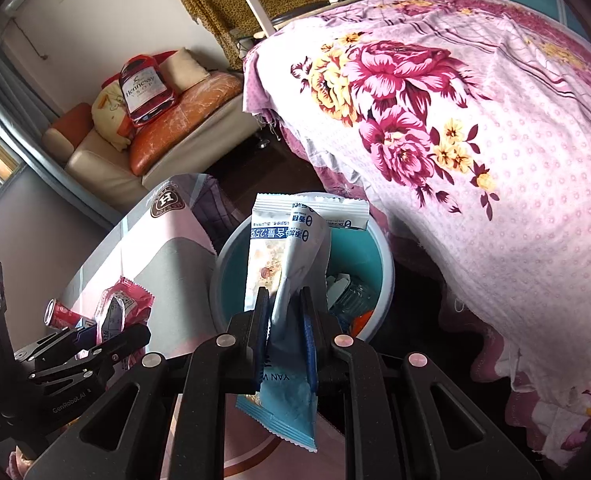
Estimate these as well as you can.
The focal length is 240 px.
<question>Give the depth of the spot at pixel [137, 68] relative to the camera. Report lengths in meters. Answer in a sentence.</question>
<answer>Looking through the camera, the spot at pixel [137, 68] is about 0.859 meters away.</answer>
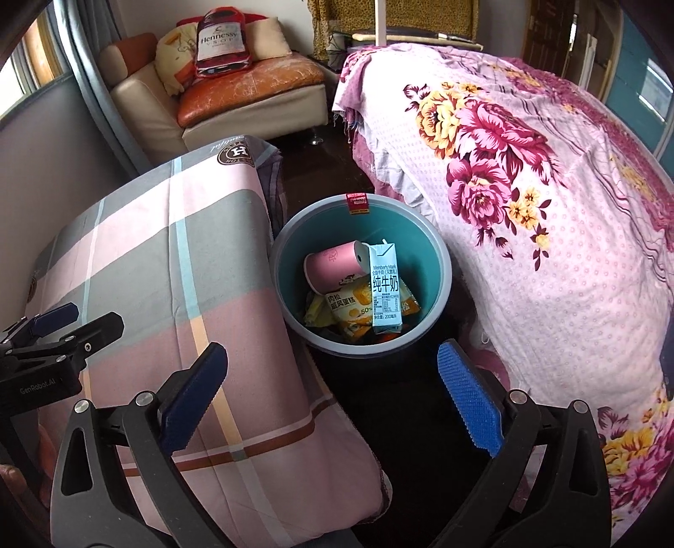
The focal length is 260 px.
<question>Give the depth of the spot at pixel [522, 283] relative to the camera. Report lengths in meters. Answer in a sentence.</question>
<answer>Looking through the camera, the spot at pixel [522, 283] is about 0.267 meters away.</answer>
